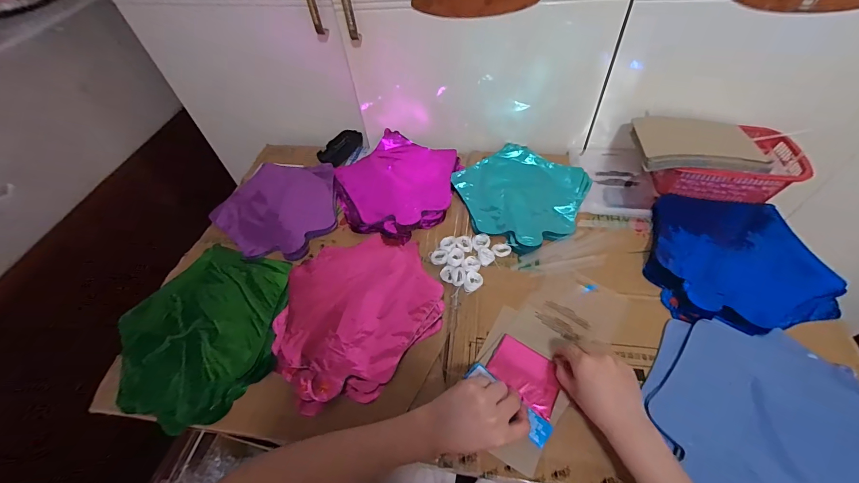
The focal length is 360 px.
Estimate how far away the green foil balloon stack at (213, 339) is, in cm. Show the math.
Edge pixels: (213, 245), (212, 424)
Real size ≈ 26.3 cm
Apparent size = sqrt((213 - 212)^2 + (424 - 245)^2) = 179 px
Distance from the camera = focal length * real size / apparent size = 360 * 26.3 / 179 = 52.9 cm
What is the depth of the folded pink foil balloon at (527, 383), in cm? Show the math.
Edge pixels: (494, 350), (557, 397)
Real size ≈ 10.1 cm
Apparent size = sqrt((557 - 494)^2 + (397 - 350)^2) = 79 px
Distance from the camera = focal length * real size / apparent size = 360 * 10.1 / 79 = 46.0 cm
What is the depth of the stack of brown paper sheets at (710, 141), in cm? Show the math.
Edge pixels: (640, 155), (770, 157)
Real size ≈ 21.8 cm
Apparent size = sqrt((770 - 640)^2 + (157 - 155)^2) = 130 px
Distance from the camera = focal length * real size / apparent size = 360 * 21.8 / 130 = 60.4 cm
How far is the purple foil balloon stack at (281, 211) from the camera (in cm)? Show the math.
Edge pixels: (209, 215), (337, 214)
Real size ≈ 23.7 cm
Apparent size = sqrt((337 - 209)^2 + (215 - 214)^2) = 128 px
Distance from the camera = focal length * real size / apparent size = 360 * 23.7 / 128 = 66.7 cm
